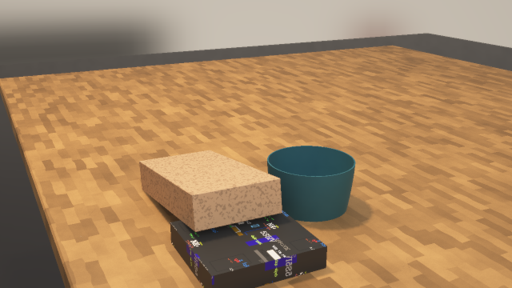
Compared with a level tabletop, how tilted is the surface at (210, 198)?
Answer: 81 deg
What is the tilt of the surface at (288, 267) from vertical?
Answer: 0 deg
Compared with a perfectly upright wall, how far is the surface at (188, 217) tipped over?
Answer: 0 deg
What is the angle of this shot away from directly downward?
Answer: 71 deg
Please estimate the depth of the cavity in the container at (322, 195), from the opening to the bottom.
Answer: 5 centimeters
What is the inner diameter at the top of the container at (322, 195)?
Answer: 9 centimeters
